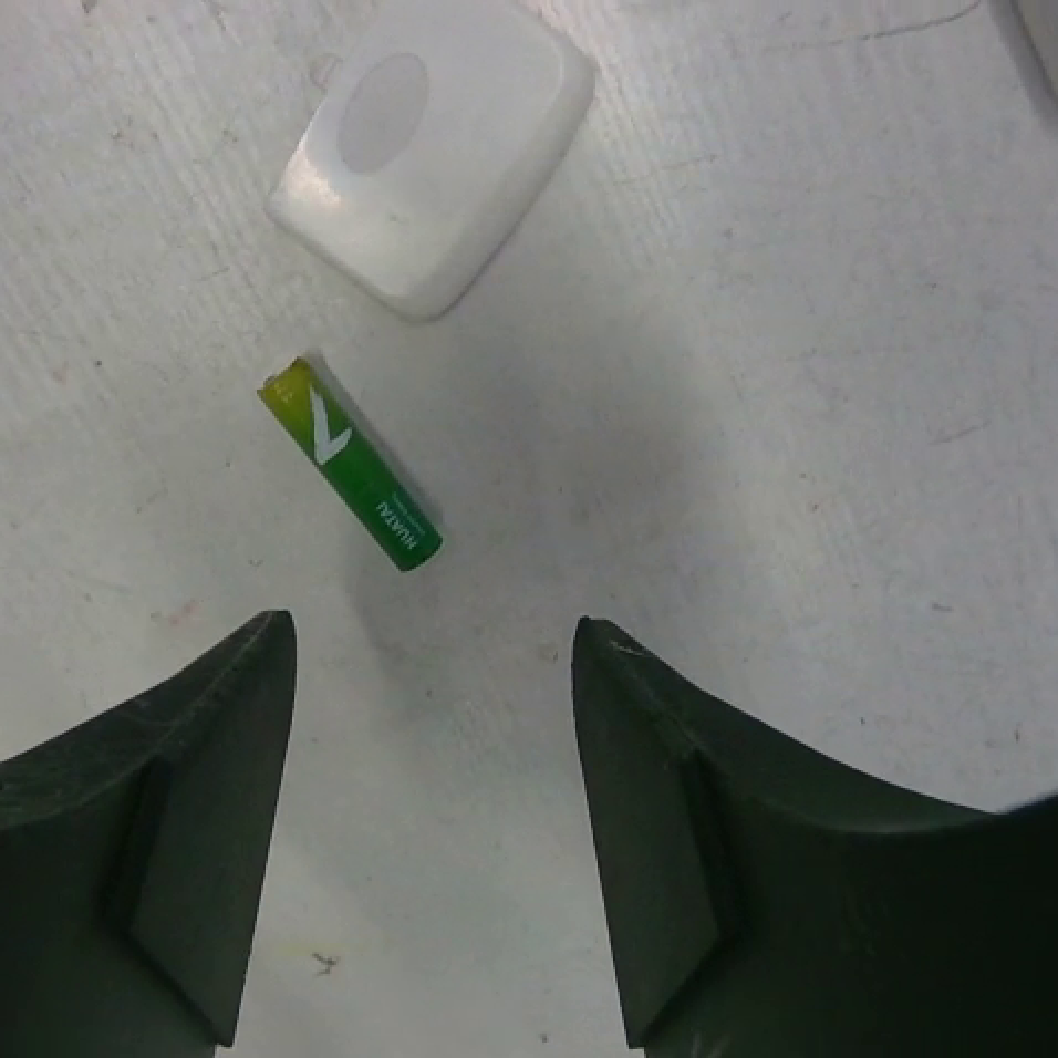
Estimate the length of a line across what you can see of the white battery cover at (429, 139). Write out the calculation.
Physical size ~ 3.7 cm
Opposite edges: (335, 77), (531, 207)
Size in the image = sqrt((531 - 335)**2 + (207 - 77)**2) = 235 px
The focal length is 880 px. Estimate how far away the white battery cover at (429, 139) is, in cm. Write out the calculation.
Distance from the camera = focal length * physical size / size in the image = 880 * 3.7 / 235 = 13.9 cm
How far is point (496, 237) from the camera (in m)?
0.144
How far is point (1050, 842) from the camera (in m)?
0.038
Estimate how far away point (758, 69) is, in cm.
13.5
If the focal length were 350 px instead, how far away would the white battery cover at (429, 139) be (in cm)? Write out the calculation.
Distance from the camera = focal length * physical size / size in the image = 350 * 3.7 / 235 = 5.5 cm
